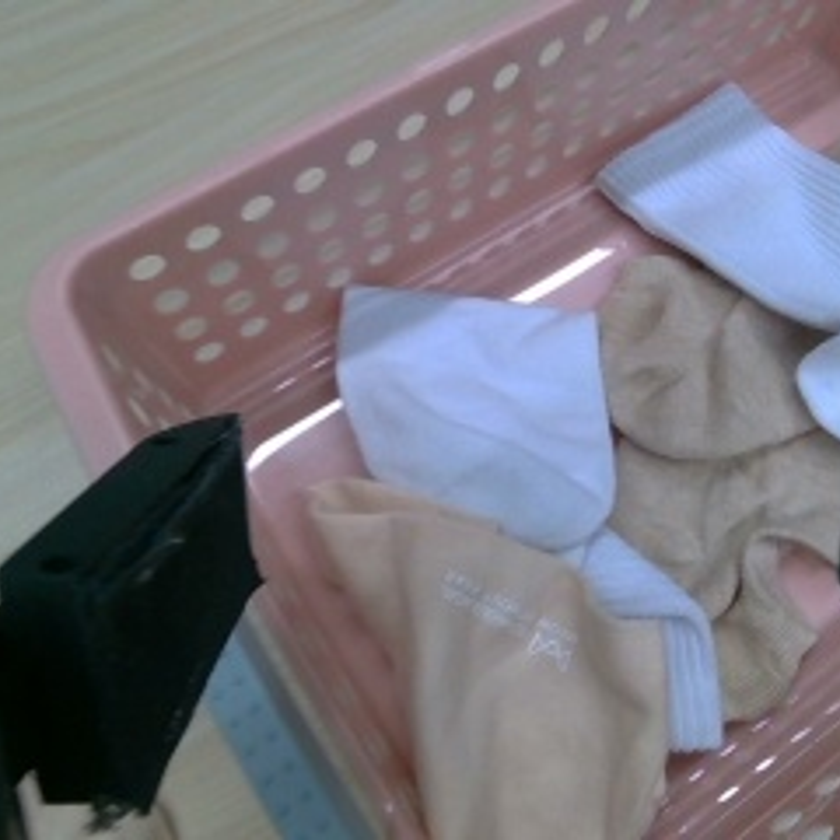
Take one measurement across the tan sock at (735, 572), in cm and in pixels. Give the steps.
Physical size ~ 7.3 cm
Endpoints: (729, 461), (743, 716)
Apparent size = sqrt((743 - 729)**2 + (716 - 461)**2) = 255 px
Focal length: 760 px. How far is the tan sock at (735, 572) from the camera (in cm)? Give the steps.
Depth = focal length * physical size / apparent size = 760 * 7.3 / 255 = 21.8 cm
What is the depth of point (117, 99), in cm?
28.1
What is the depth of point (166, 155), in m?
0.28
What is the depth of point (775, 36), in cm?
27.4
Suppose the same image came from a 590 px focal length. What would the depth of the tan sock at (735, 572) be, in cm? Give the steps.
Depth = focal length * physical size / apparent size = 590 * 7.3 / 255 = 16.9 cm
